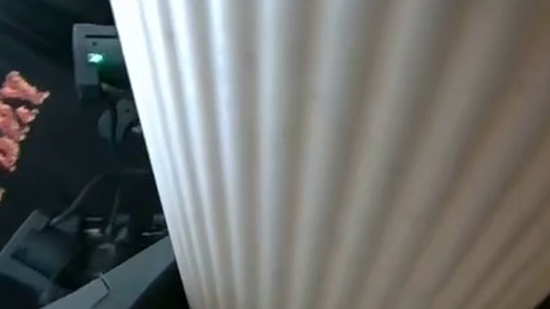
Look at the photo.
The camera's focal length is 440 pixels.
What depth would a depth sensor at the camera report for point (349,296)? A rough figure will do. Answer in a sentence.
In this image, the depth of point (349,296) is roughly 6 centimetres.
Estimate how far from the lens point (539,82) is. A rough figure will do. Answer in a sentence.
From the lens, point (539,82) is about 4 centimetres away.
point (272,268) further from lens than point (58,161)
no
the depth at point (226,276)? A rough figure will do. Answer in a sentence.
Point (226,276) has a depth from the camera of 7 centimetres.
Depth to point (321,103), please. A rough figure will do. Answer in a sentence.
In this image, the depth of point (321,103) is roughly 5 centimetres.
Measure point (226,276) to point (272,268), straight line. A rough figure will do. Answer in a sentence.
The segment joining point (226,276) and point (272,268) has a length of 1 centimetre.
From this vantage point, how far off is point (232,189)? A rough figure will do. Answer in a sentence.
The z-distance from the camera to point (232,189) is 6 centimetres.
